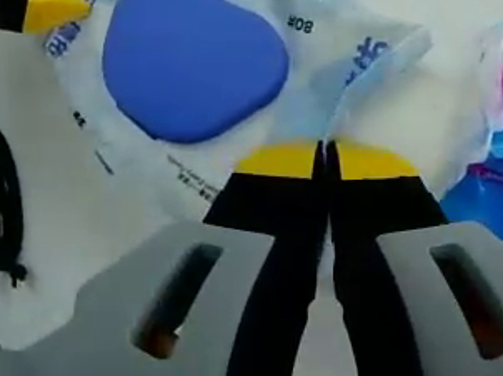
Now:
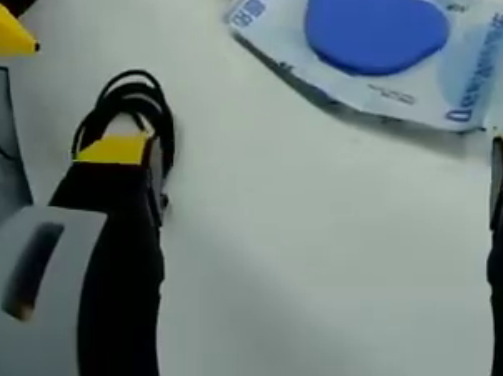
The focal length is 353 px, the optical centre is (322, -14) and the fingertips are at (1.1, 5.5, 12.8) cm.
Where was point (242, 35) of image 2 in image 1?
[56, 69]
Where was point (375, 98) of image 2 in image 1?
[170, 185]
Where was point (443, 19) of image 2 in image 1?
[280, 45]
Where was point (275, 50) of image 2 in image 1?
[77, 92]
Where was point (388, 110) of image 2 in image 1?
[183, 208]
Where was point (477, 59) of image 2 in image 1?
[326, 120]
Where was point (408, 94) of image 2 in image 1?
[212, 183]
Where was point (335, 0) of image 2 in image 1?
[142, 14]
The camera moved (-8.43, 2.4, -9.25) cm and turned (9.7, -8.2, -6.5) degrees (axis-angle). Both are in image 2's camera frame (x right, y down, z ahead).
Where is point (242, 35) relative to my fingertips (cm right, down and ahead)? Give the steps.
Match in image 1: (56, 69)
Lens distortion: too large to triangulate
Depth ≈ 26.8 cm
Right of the camera ≈ -6.3 cm
Down from the camera ≈ 3.9 cm
Offset = (right, down, depth) - fingertips = (-6.3, 3.9, 26.8) - (1.1, 5.5, 12.8) = (-7.4, -1.6, 14.0) cm
Would closing now pinch that exact spot? no
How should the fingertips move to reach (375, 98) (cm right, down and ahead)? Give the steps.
Match in image 1: (170, 185)
Lens distortion: too large to triangulate
Depth ≈ 20.2 cm
Right of the camera ≈ 3.2 cm
Down from the camera ≈ 6.8 cm
Offset = (right, down, depth) - fingertips = (3.2, 6.8, 20.2) - (1.1, 5.5, 12.8) = (2.1, 1.3, 7.4) cm
Would closing now pinch that exact spot? no
